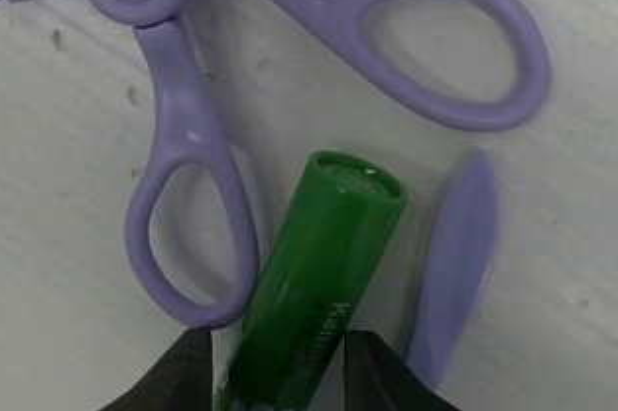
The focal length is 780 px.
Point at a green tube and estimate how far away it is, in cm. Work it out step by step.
Pixel: (313, 284)
Edge pixels: (250, 300), (341, 337)
Apparent size = √((341 - 250)² + (337 - 300)²) = 98 px
True size ≈ 1.8 cm
Distance from the camera = focal length · true size / apparent size = 780 · 1.8 / 98 = 14.3 cm
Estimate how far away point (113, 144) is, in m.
0.15
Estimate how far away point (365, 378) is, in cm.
12.2
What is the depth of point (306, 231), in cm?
13.4
